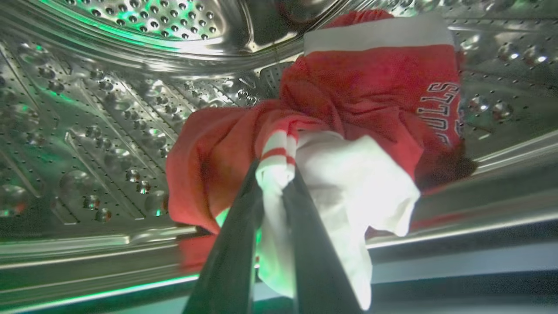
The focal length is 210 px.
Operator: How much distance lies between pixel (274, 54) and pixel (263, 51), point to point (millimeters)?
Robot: 19 millimeters
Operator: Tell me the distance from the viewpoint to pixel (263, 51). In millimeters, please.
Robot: 353 millimeters
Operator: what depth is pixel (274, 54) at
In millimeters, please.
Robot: 357 millimeters
